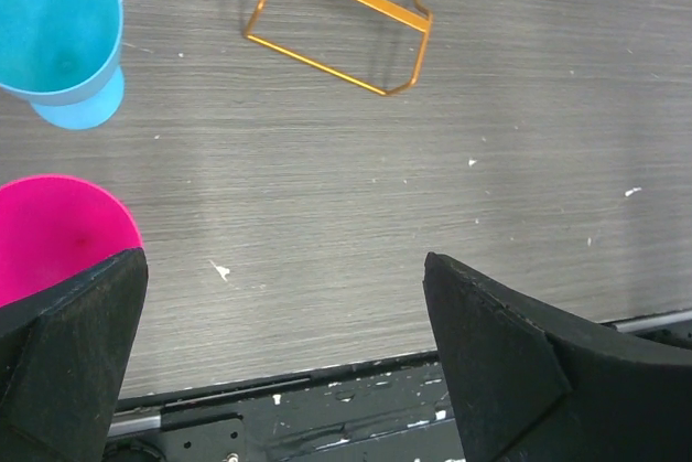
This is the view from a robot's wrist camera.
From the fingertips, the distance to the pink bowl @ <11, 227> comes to 0.19 m.
